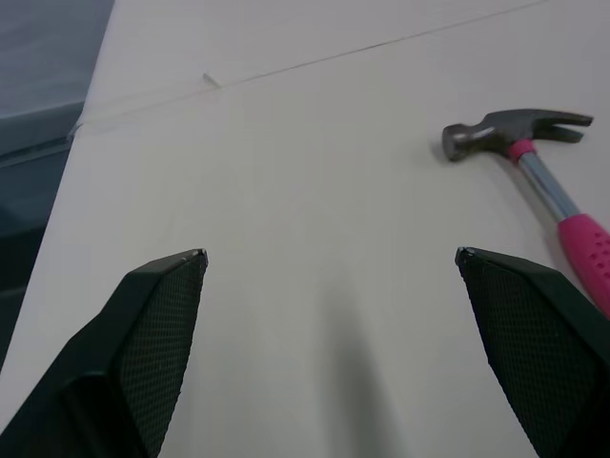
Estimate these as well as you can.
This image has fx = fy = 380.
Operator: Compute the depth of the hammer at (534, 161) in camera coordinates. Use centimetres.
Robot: 19.9 cm
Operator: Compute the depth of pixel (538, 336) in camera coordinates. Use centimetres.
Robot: 6.8 cm
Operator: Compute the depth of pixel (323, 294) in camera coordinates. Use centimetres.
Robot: 19.0 cm
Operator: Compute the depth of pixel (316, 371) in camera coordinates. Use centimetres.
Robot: 16.8 cm
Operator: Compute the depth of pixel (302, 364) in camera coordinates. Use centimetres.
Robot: 17.1 cm
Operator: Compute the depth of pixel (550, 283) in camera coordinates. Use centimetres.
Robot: 7.0 cm
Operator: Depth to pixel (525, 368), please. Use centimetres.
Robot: 7.2 cm
